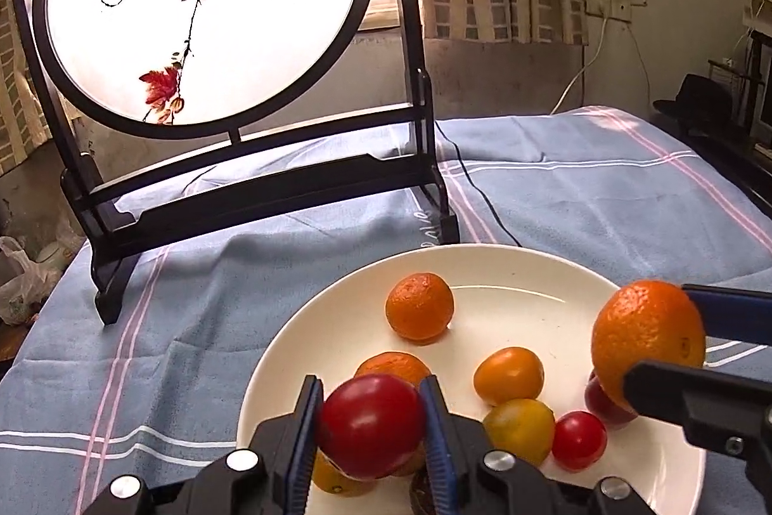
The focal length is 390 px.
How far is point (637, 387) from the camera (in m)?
0.085
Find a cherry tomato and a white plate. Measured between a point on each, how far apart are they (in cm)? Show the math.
Cherry tomato: pixel (373, 417), depth: about 9.8 cm
White plate: pixel (517, 296), depth: about 26.0 cm
Gap in the image plane: about 10.7 cm
Depth gap = 26.0 - 9.8 = 16.2 cm
Straight-line distance = sqrt(gap in the image plane^2 + depth gap^2) = sqrt(10.7^2 + 16.2^2) = 19.4 cm
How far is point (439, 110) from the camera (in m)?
0.984
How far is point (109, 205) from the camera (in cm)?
34.9
